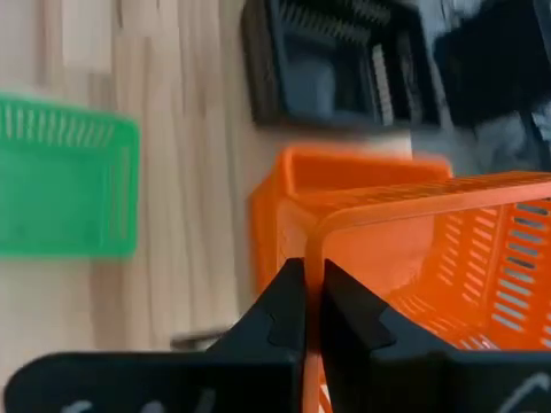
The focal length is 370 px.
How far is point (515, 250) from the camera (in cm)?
18.6
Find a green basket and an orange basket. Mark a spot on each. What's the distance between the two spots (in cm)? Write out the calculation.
Green basket: pixel (25, 168), depth ≈ 30.5 cm
Orange basket: pixel (501, 256), depth ≈ 19.1 cm
Offset in the image plane ≈ 32.9 cm
Depth offset = 30.5 − 19.1 = 11.4 cm
Total distance = √(offset in the image plane² + depth offset²) = √(32.9² + 11.4²) = 34.8 cm
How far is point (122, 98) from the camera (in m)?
0.359
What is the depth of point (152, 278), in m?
0.351
